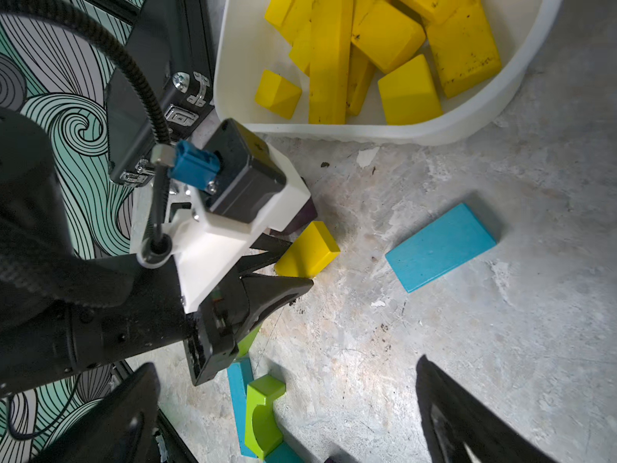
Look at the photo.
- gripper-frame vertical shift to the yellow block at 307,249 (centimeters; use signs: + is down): 2.0
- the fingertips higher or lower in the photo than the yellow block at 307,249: lower
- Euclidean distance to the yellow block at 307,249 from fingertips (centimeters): 12.3
